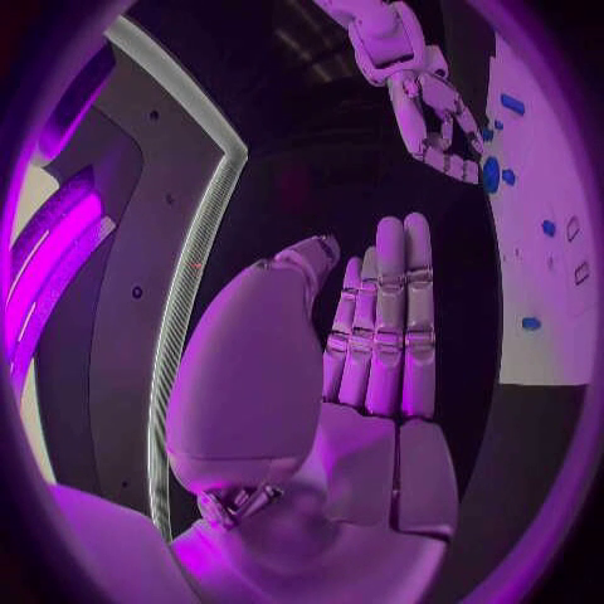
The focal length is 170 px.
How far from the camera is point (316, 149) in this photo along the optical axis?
99.2cm

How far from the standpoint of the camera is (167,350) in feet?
3.557

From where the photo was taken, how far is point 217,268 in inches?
47.70

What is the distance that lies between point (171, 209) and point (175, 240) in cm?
20.7

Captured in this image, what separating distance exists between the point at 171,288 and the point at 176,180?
70.7cm

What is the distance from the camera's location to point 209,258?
1.303 meters

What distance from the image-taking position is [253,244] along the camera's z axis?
1059 mm

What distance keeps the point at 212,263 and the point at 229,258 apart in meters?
0.237

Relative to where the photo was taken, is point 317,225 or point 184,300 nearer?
point 317,225

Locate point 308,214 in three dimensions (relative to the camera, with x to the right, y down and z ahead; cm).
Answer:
(2.5, -38.8, 89.9)

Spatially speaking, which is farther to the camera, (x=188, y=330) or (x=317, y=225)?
(x=188, y=330)

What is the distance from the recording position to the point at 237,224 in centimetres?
121.2

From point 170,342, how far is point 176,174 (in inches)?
42.79

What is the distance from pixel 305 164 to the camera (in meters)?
1.011

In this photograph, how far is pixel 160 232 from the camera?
1.001 meters

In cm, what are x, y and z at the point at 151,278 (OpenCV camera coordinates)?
(-112.0, -14.6, 97.8)

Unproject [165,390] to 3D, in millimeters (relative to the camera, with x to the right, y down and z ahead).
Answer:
(-1067, 537, 1018)

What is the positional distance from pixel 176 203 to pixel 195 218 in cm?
19.4

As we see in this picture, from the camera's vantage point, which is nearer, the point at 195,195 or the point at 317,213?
the point at 317,213

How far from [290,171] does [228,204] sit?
0.653m

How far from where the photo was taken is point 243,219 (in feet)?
3.895
